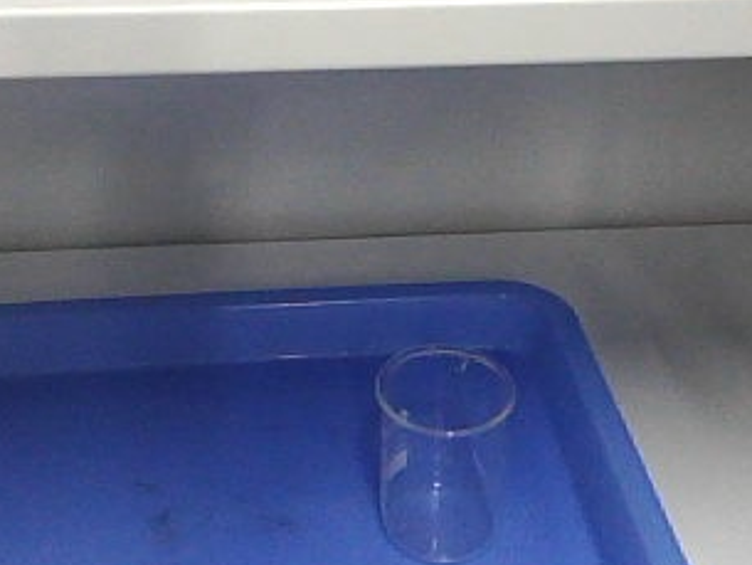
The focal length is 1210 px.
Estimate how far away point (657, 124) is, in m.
0.753
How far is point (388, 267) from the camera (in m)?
0.728
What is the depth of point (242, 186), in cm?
75.5
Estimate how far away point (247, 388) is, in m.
0.618
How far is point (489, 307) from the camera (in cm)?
64.2
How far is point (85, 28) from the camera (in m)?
0.316
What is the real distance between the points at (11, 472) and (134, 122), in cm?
23.7
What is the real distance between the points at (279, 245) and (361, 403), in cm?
16.9
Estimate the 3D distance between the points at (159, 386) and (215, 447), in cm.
5.4
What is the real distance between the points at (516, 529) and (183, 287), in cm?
26.3
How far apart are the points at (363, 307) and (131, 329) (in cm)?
12.1
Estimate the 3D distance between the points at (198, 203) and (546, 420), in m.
0.272
